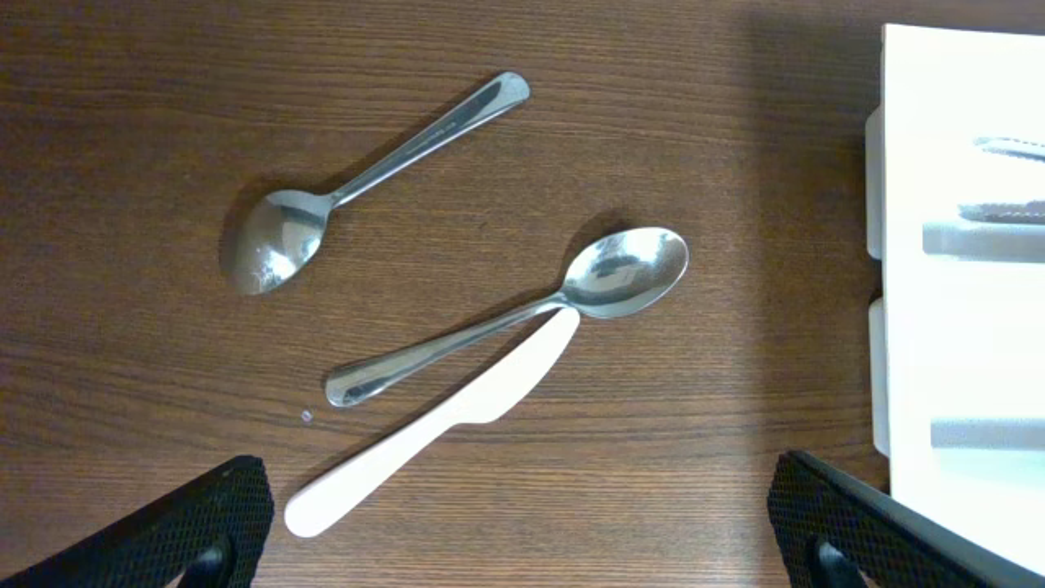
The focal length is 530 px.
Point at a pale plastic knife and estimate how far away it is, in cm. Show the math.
Location: (480, 402)
Opposite edges: (289, 530), (572, 334)
Size in the image = √((572 − 289)² + (530 − 334)²) = 344 px
Real size ≈ 17.2 cm
Depth = focal length × real size ÷ size in the image = 530 × 17.2 ÷ 344 = 26.5 cm
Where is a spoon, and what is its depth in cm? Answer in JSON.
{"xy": [626, 270], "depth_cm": 27.8}
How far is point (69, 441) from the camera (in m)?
0.262
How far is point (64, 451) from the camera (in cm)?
26.2
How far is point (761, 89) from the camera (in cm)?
29.8
